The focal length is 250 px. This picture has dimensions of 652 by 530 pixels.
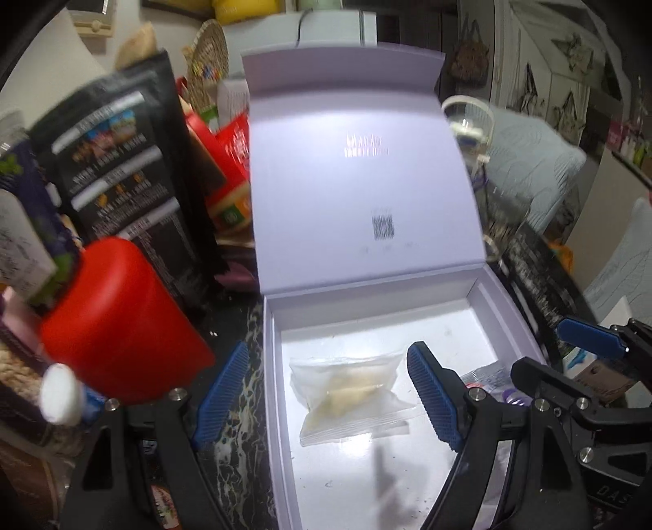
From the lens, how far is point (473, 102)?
26.6 centimetres

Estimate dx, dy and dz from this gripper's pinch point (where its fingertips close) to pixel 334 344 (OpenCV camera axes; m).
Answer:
(0.010, 0.030, 0.100)

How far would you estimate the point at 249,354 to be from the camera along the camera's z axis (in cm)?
23.2

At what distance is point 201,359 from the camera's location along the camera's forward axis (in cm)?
17.8

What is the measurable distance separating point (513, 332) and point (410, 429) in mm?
129

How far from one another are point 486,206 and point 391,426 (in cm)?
26.8

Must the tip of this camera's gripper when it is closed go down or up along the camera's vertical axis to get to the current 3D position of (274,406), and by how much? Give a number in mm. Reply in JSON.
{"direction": "down", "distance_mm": 58}

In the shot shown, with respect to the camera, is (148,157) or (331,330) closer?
(148,157)

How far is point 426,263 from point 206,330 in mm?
236

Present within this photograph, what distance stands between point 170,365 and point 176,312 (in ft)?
0.12

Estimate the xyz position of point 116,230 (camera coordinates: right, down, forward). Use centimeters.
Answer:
(-16.8, -3.6, 14.8)

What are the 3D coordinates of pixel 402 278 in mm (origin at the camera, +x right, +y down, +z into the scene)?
(69, 3, 213)

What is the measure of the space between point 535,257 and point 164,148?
1.671 feet

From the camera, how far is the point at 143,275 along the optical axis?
11.9 cm

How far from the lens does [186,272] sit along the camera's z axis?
0.21 metres

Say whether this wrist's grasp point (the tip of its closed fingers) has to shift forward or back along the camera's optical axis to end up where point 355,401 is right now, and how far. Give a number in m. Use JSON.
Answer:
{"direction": "forward", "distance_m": 0.059}

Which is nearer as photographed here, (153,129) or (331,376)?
(153,129)

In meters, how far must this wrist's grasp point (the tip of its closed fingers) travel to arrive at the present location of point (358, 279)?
0.09

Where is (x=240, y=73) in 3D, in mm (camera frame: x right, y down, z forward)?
(-140, -333, 296)

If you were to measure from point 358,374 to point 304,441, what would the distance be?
7.6cm

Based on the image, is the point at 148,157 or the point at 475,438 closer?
the point at 475,438

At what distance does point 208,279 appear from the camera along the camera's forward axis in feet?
0.81

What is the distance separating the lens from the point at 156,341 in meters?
0.12

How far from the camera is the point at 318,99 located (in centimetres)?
21.8

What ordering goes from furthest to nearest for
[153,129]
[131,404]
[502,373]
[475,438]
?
[502,373]
[153,129]
[131,404]
[475,438]

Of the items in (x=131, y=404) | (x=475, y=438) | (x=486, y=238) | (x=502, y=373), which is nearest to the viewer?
(x=475, y=438)

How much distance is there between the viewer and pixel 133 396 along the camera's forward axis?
11.0 centimetres
